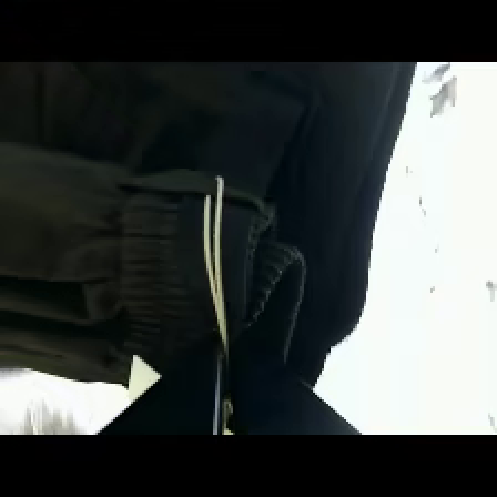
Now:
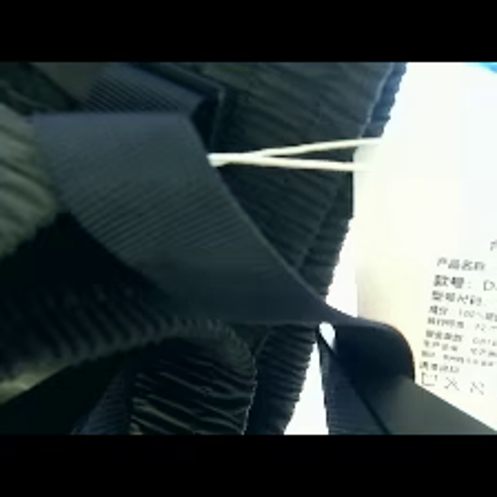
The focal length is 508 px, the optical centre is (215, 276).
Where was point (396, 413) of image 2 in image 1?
on the gripper
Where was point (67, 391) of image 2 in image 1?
on the gripper
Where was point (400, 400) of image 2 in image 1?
on the gripper
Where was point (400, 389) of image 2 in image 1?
on the gripper
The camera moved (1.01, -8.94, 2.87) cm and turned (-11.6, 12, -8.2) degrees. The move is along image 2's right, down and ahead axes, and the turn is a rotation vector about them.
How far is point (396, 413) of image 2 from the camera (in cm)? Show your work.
Same point in image 1: it moves with the camera, so can't triangulate
Depth by eye: about 10.8 cm
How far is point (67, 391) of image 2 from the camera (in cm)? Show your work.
Same point in image 1: it moves with the camera, so can't triangulate
Depth by eye: about 11.7 cm
